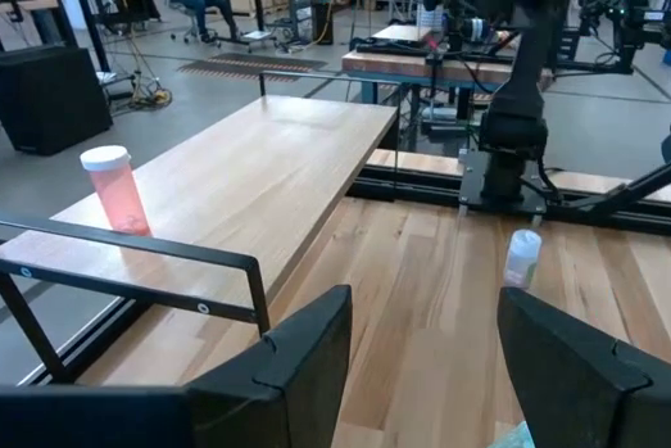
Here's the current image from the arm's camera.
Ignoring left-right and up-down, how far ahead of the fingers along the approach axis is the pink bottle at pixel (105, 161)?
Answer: Ignoring sideways offset, the pink bottle at pixel (105, 161) is ahead of the fingertips along the gripper's pointing direction by 16.2 centimeters.
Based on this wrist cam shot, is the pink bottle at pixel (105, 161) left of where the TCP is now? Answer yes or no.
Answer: Yes.
